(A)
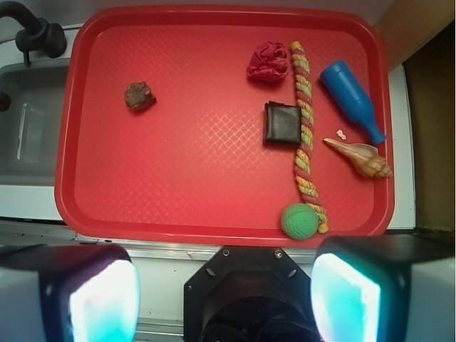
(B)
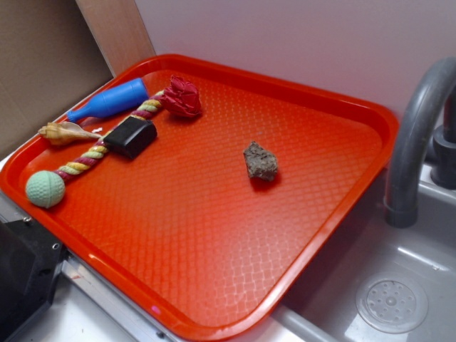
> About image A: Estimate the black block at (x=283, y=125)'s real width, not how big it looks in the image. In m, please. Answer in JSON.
{"result_m": 0.042}
